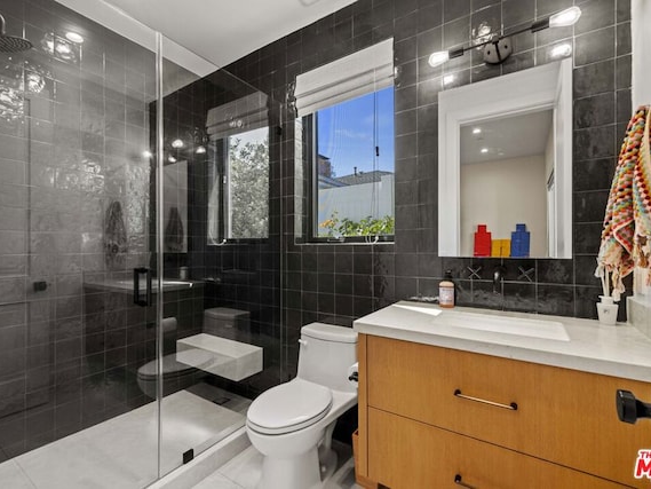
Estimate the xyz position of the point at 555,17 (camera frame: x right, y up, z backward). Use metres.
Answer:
(0.98, 0.96, -1.39)

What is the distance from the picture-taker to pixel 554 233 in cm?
142

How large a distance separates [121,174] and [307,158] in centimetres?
118

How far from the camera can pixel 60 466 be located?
5.44 ft

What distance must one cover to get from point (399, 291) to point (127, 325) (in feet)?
5.51

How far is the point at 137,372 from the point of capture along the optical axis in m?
2.09

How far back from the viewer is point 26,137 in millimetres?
1680

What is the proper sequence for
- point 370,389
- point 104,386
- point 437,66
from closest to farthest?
point 370,389, point 437,66, point 104,386

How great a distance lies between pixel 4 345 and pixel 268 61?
236cm

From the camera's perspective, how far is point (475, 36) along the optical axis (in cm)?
162

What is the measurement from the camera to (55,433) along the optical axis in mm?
1800

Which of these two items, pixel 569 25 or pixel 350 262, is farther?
pixel 350 262

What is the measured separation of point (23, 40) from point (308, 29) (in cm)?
158

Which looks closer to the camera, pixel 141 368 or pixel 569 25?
pixel 569 25

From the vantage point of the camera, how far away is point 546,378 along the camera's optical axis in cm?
99

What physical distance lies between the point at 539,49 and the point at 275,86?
1641mm

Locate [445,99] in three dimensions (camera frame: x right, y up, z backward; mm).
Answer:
(611, 740, -1666)

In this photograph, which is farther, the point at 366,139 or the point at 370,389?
the point at 366,139

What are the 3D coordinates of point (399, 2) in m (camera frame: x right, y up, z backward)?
(0.42, 1.36, -1.84)

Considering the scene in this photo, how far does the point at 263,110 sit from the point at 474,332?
1989 millimetres

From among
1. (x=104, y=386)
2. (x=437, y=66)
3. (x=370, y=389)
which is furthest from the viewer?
(x=104, y=386)

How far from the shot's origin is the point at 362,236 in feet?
6.62

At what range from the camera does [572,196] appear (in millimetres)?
1392
